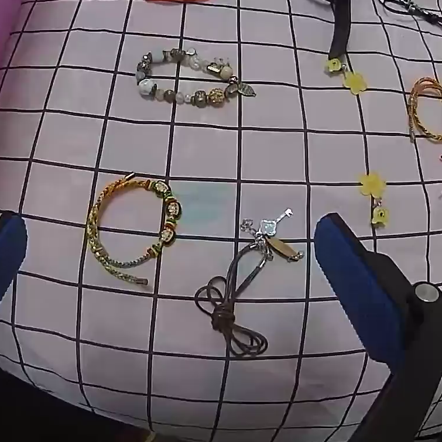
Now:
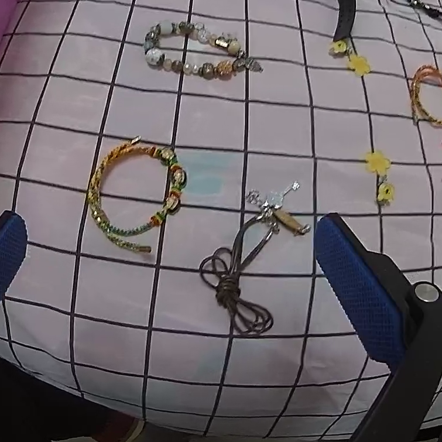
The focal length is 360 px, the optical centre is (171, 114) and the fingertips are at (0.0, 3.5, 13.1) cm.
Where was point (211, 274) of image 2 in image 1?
[207, 302]
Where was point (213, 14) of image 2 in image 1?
[205, 37]
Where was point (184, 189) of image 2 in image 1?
[179, 221]
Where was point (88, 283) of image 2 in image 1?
[90, 312]
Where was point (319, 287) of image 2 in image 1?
[313, 310]
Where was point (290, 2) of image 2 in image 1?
[283, 18]
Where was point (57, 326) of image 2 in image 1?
[65, 351]
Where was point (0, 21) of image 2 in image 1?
out of view
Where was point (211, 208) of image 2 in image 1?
[205, 238]
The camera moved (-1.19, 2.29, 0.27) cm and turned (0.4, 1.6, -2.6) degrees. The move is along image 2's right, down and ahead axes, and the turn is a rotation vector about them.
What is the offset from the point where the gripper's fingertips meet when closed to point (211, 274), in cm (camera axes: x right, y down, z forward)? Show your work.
Match in image 1: (207, 302)
Lens distortion: too large to triangulate
Depth ≈ 19.3 cm
Right of the camera ≈ 2.3 cm
Down from the camera ≈ 9.3 cm
Offset = (right, down, depth) − fingertips = (2.3, 9.3, 19.3) − (0.0, 3.5, 13.1) = (2.3, 5.8, 6.2) cm
Between the fingers? no
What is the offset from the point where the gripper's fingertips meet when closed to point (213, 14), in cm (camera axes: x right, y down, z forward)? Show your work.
Match in image 1: (205, 37)
Lens distortion: too large to triangulate
Depth ≈ 28.6 cm
Right of the camera ≈ 3.4 cm
Down from the camera ≈ -8.2 cm
Offset = (right, down, depth) − fingertips = (3.4, -8.2, 28.6) − (0.0, 3.5, 13.1) = (3.4, -11.7, 15.5) cm
Between the fingers? no
